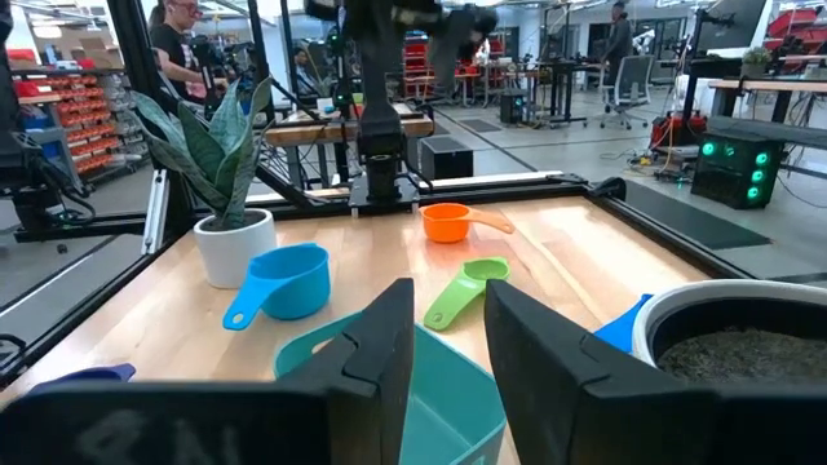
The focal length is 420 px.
Question: Suppose you trimmed away the left half of the picture. Would most of the blue cup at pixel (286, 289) remain?
Answer: No.

Question: Swinging the camera right or left: which one points it more away from the blue cup?
Answer: Right.

